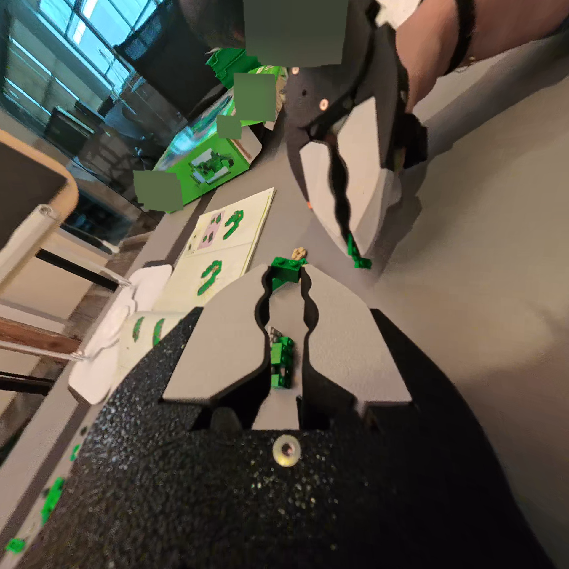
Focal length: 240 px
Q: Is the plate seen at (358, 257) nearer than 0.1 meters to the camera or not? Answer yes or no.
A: no
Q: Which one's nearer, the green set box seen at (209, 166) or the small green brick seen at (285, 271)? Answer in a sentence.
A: The small green brick is nearer the lens.
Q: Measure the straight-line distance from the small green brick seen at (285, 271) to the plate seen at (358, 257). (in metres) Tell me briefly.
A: Somewhere around 0.068 meters.
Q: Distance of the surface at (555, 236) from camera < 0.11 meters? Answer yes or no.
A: no
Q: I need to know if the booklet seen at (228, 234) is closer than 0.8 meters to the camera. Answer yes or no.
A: yes
